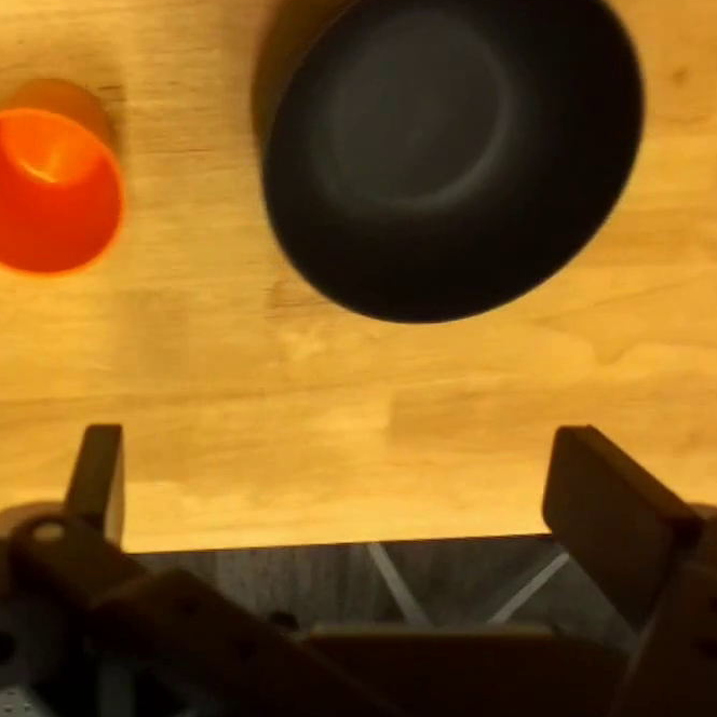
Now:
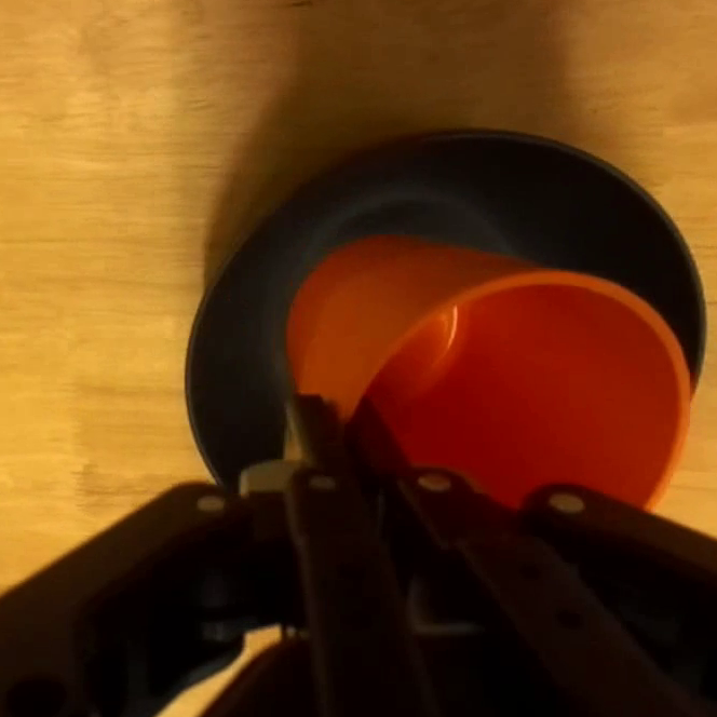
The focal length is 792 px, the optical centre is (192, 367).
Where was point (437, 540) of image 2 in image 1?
on the gripper
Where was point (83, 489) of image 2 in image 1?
[271, 303]
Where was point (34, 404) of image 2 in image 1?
[240, 231]
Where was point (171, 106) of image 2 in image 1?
out of view
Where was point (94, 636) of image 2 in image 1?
on the gripper
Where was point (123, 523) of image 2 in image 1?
on the gripper
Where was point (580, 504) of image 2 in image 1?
on the gripper
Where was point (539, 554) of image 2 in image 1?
on the gripper
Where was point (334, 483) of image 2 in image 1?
on the gripper
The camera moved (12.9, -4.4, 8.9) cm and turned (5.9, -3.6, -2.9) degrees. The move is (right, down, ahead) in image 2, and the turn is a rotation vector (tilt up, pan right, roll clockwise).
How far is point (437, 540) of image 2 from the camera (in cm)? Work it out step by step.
Match in image 1: it moves with the camera, so can't triangulate
Depth by eye ~ 11.3 cm
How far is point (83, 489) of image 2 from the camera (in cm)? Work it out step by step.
Match in image 1: (271, 303)
Lens distortion: small
Without the rotation = (271, 303) rotated by (-5.9, 3.6, 2.9) degrees = (322, 390)
Disparity in x = 322 - 83 = 239 px
Pixels from centre = 322 - 192 = 130 px
Depth = (focal length * move right - pixels from centre * move ahead) / disparity = (792 * 12.9 - 130 * 8.9) / 239 = (10216.8 - 1157) / 239 = 9059.8 / 239 = 37.9 cm
